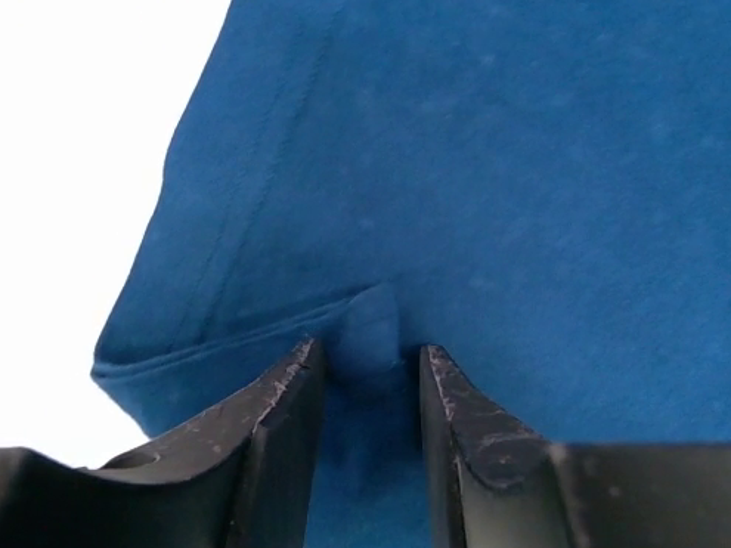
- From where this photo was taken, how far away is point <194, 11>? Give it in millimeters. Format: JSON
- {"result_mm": 141}
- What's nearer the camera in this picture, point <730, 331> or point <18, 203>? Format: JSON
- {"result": "point <730, 331>"}
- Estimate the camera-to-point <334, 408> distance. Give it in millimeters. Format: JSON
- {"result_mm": 152}
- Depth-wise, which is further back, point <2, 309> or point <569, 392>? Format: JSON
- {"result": "point <2, 309>"}
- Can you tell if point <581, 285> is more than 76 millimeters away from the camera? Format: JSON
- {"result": true}
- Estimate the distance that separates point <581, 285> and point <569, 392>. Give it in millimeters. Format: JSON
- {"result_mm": 28}
